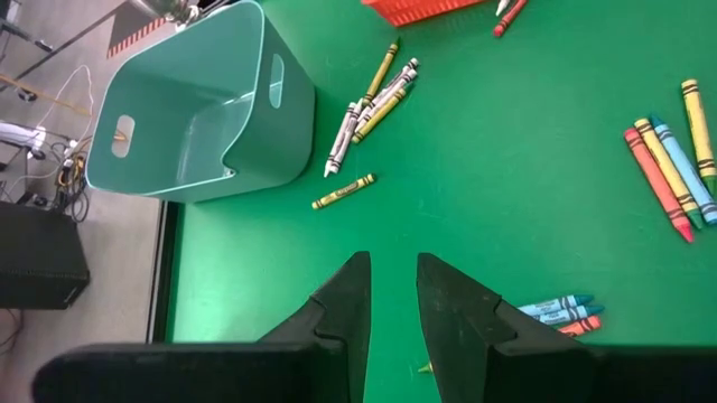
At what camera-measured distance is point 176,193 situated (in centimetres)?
43.5

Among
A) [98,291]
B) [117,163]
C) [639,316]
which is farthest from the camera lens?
[98,291]

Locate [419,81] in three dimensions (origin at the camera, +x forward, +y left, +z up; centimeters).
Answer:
(39.3, -6.3, 13.4)

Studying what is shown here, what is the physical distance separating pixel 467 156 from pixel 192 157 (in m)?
0.407

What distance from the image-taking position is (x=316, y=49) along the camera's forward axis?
0.484 m

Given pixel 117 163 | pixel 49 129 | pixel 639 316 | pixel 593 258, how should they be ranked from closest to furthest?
pixel 639 316 < pixel 593 258 < pixel 117 163 < pixel 49 129

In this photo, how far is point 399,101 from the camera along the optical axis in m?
0.397

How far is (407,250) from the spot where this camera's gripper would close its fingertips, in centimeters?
23.9

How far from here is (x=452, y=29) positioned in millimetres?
392

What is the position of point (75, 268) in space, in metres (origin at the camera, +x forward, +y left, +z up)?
(2.099, 1.674, -0.370)

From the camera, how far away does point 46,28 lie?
3722 mm

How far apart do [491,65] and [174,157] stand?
1.476 feet

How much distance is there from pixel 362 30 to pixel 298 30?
112 mm

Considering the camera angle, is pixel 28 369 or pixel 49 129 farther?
pixel 49 129

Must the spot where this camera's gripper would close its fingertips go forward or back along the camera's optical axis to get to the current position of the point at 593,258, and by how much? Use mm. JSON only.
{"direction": "forward", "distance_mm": 163}

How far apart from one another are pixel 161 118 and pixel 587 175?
21.24 inches

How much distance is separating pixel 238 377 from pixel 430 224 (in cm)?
31.6

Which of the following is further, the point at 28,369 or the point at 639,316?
the point at 28,369

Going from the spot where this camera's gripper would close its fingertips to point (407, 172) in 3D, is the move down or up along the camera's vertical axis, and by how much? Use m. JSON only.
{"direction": "up", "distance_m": 0.051}

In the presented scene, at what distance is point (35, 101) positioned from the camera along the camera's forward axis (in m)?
3.315

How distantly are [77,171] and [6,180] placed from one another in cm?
85.5

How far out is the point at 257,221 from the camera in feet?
1.468

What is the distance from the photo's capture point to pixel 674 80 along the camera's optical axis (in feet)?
0.918

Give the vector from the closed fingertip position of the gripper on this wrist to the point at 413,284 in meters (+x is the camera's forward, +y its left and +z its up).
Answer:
(0.222, -0.038, -0.054)

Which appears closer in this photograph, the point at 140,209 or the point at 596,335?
the point at 596,335

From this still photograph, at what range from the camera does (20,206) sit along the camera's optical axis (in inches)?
84.87

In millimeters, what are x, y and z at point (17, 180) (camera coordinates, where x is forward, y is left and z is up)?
(2766, 2653, 186)
